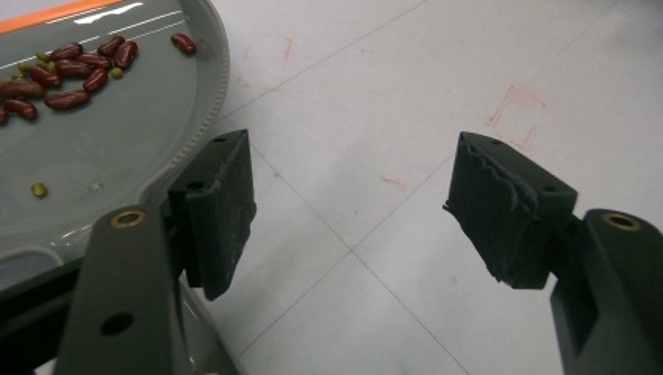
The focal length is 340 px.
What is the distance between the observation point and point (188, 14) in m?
0.199

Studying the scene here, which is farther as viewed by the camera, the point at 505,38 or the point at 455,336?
the point at 505,38

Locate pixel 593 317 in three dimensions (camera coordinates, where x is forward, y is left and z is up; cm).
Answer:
(6.4, -5.0, -2.5)

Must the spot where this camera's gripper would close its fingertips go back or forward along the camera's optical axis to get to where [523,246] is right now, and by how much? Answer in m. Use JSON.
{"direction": "back", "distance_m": 0.028}

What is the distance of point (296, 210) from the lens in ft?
0.506

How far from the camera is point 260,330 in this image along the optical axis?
12.9cm

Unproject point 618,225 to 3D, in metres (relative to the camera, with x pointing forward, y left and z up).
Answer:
(0.070, -0.060, -0.008)

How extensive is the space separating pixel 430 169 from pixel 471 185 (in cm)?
7.7

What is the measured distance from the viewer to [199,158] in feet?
0.294

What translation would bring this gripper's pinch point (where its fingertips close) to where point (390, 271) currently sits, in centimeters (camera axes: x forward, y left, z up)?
(3.9, -2.1, -4.1)

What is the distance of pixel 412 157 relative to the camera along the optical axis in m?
0.176

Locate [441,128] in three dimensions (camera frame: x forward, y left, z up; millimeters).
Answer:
(187, -61, 33)

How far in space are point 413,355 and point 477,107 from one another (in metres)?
0.142

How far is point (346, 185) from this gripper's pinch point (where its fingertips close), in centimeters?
5.6

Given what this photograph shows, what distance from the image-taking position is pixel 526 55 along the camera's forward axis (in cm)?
22.6

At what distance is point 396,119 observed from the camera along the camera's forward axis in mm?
186

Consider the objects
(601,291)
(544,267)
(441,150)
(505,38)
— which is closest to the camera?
(601,291)

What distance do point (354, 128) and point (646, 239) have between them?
130 mm

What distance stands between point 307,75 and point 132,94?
0.299 ft

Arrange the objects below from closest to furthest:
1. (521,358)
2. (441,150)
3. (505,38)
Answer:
(521,358) → (441,150) → (505,38)

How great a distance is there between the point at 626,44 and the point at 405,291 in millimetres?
259

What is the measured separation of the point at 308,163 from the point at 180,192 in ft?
0.310

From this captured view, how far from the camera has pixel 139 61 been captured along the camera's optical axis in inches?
7.10

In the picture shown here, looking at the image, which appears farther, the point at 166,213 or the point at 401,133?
the point at 401,133

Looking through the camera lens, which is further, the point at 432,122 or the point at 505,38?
the point at 505,38

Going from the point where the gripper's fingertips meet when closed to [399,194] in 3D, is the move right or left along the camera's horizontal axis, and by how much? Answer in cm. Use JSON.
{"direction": "right", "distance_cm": 2.8}

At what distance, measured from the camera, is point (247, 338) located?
0.127m
